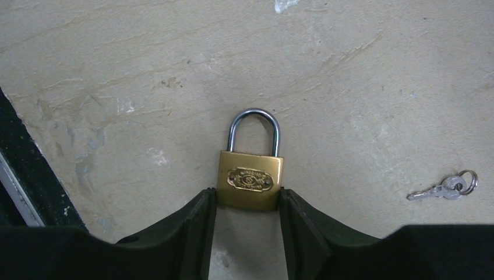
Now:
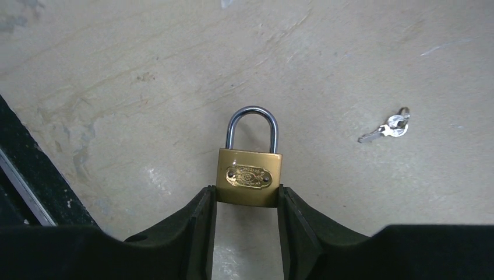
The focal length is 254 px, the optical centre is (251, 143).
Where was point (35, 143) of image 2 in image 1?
[32, 138]
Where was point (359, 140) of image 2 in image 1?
[408, 197]
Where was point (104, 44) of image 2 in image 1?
[125, 33]
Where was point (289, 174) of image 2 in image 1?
hidden
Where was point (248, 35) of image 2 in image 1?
[301, 51]
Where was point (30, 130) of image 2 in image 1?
[27, 125]
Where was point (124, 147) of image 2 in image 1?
[137, 163]
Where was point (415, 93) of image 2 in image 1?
[483, 152]
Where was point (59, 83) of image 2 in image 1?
[66, 72]
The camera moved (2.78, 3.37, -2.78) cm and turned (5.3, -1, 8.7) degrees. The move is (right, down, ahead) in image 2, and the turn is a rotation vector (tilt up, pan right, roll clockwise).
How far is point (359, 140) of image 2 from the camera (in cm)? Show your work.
Match in image 1: (408, 197)
Lens distortion: small
With the camera's turn undone = (408, 197) rotated by (-5.3, 1, -8.7) degrees = (426, 197)
Disparity in x = 426 − 359 = 67 px
Pixels from centre = 426 − 251 = 175 px
Depth = (focal length × move right − pixels from centre × move ahead) / disparity = (254 × 2.78 − 175 × (-2.78)) / 67 = (706.12 − (-486.5)) / 67 = 1192.62 / 67 = 17.8 cm
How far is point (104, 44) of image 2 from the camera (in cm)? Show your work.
Match in image 1: (125, 33)
Lens distortion: small
With the camera's turn undone = (125, 33) rotated by (-5.3, 1, -8.7) degrees = (121, 80)
Disparity in y = 80 − 44 = 36 px
Pixels from centre = 80 − 143 = -63 px
Depth = (focal length × move down − pixels from centre × move ahead) / disparity = (254 × 3.37 − (-63) × (-2.78)) / 36 = (855.98 − 175.14) / 36 = 680.84 / 36 = 18.9 cm
